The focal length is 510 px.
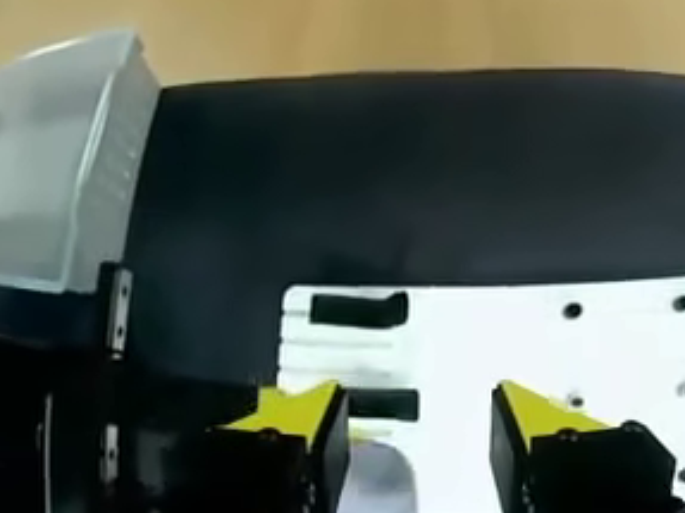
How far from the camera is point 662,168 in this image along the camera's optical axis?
0.322 meters

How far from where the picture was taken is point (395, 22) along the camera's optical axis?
1.345 meters

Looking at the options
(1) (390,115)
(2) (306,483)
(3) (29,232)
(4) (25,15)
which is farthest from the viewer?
(4) (25,15)

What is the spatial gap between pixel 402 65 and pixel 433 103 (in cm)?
99.3

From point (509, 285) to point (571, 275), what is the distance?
0.044 m

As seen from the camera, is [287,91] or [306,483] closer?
[306,483]

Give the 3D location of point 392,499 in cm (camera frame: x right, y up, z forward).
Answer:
(1.1, -6.5, 12.4)

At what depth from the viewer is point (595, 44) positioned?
1.164m

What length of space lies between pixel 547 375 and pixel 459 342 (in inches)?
2.47

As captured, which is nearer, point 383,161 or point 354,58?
point 383,161

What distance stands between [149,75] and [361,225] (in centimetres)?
26.3

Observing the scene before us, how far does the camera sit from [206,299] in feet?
1.283

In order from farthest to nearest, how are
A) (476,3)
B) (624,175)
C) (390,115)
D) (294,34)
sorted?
(294,34), (476,3), (390,115), (624,175)

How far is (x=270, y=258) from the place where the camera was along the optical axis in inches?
15.20

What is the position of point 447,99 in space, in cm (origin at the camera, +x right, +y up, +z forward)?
(8.2, 12.6, 38.6)

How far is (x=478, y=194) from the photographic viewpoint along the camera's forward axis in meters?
0.357

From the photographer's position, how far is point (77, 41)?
0.419 metres

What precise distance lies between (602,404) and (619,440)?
0.820 feet

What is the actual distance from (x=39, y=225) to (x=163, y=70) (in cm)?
123.3

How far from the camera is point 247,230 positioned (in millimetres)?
399

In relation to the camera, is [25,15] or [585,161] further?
[25,15]

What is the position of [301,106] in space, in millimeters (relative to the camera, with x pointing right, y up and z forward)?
(-37, 127, 420)

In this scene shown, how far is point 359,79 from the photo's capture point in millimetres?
413
